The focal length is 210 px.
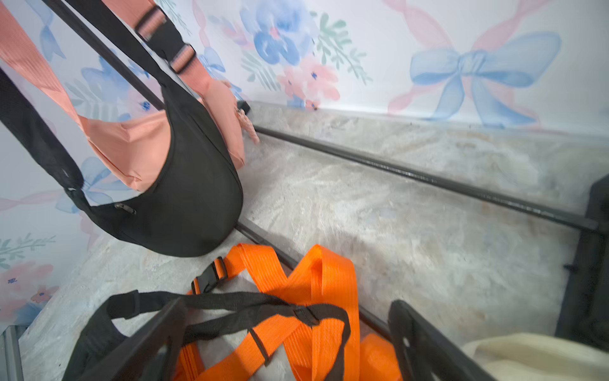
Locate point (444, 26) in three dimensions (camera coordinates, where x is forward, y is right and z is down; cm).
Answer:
(26.3, 19.0, -18.9)

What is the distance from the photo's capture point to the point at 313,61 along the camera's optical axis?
39.4 centimetres

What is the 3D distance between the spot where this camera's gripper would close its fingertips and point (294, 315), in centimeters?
16.9

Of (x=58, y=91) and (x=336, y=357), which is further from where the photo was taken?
(x=58, y=91)

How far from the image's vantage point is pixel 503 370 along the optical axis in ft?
0.569

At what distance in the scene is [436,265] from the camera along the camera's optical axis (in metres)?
0.257

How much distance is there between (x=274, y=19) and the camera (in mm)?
369

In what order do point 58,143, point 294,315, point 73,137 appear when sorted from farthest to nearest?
point 73,137
point 58,143
point 294,315

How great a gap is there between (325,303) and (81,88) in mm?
681

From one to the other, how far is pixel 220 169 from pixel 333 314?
0.229 meters

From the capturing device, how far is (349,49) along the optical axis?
34.3 cm

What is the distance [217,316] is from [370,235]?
25.6cm

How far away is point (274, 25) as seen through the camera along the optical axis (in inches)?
14.88

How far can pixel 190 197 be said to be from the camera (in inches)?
14.20

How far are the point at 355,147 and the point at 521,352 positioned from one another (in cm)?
29.4

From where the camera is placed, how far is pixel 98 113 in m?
0.532

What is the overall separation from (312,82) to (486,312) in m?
0.419

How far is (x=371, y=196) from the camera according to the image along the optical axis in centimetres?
32.7

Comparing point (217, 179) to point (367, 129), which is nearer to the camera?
point (217, 179)

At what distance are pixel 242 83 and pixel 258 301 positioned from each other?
480mm

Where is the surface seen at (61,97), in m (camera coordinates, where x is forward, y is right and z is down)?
(0.300, -0.325, -0.123)

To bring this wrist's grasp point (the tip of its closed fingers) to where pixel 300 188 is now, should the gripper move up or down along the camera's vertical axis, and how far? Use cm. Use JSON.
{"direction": "up", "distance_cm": 5.4}

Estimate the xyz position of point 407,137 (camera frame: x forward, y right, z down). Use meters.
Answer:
(0.353, 0.194, -0.082)

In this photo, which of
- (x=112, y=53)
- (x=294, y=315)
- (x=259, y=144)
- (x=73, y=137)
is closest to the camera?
(x=294, y=315)

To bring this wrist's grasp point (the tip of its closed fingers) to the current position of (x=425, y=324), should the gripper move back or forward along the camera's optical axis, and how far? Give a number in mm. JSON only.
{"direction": "back", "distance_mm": 20}

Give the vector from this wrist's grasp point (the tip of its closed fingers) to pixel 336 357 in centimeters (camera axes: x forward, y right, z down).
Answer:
(9.3, 4.0, 8.7)

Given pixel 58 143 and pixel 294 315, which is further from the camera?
pixel 58 143
